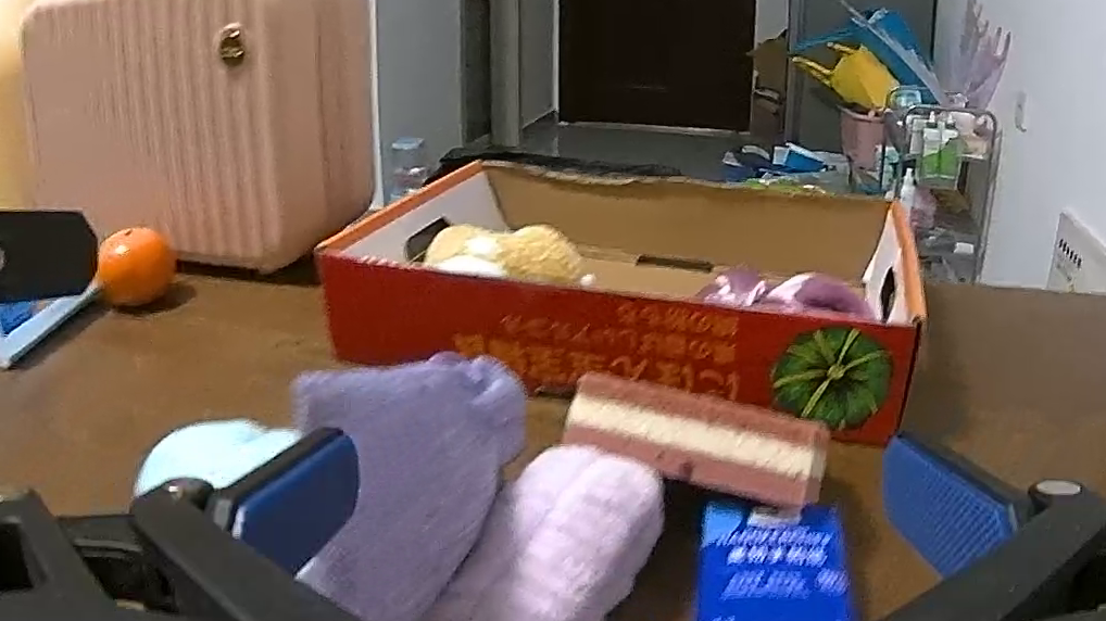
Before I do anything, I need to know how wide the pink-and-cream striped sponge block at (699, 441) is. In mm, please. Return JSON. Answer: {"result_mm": 34}
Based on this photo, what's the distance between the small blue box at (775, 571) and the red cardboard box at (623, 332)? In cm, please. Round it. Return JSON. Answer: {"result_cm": 16}
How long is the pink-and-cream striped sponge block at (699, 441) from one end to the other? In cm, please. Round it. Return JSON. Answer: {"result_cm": 10}
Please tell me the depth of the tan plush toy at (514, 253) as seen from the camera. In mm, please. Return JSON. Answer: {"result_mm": 498}
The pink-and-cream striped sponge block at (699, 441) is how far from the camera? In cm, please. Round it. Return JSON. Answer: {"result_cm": 30}
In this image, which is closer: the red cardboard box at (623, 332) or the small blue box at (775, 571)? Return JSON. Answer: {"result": "small blue box"}
